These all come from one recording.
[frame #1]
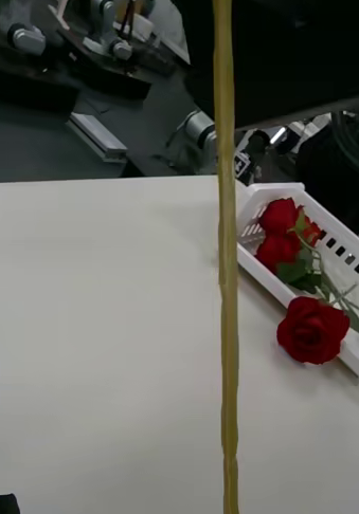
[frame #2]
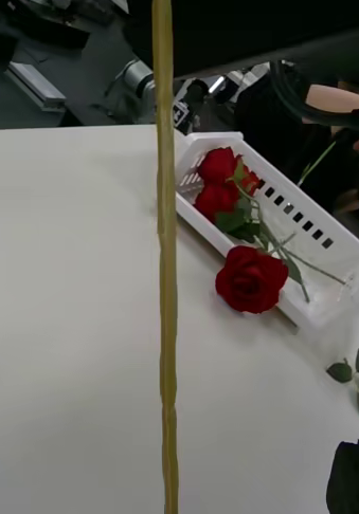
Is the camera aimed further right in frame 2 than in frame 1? yes
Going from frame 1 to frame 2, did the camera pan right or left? right
